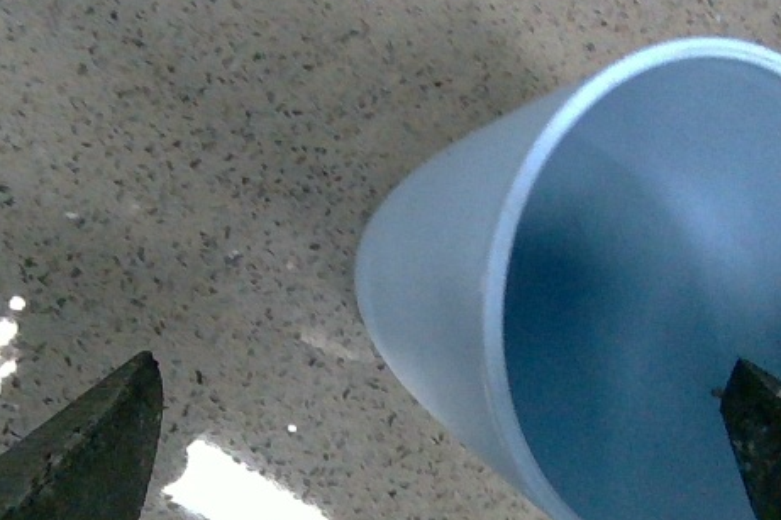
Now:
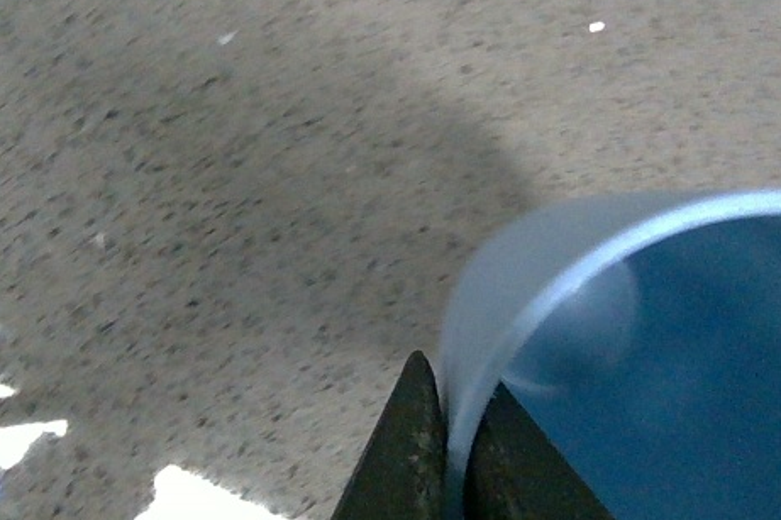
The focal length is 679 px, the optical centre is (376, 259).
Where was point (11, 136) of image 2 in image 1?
[168, 64]
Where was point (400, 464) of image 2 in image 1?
on the gripper
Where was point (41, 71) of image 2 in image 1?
[201, 5]
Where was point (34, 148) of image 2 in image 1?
[188, 78]
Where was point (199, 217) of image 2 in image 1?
[332, 163]
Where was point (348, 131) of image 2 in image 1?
[477, 95]
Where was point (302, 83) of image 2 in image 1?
[439, 44]
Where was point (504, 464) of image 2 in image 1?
on the gripper
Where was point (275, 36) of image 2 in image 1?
out of view
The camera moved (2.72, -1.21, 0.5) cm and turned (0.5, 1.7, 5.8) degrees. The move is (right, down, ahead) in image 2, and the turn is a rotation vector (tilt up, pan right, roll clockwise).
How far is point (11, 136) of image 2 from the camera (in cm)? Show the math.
In image 1: (168, 64)
Lens distortion: small
Without the rotation = (168, 64) rotated by (-0.5, -1.7, -5.8) degrees = (128, 92)
Shift in x = 128 - 11 = 117 px
Pixels from centre = 128 - 376 = -248 px
Depth = (focal length * move right - pixels from centre * move ahead) / shift = (679 * 2.72 - (-248) * 0.5) / 117 = (1846.88 - (-124)) / 117 = 1970.88 / 117 = 16.8 cm
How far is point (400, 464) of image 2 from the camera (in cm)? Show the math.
In image 1: it moves with the camera, so can't triangulate
Depth ~ 7.5 cm
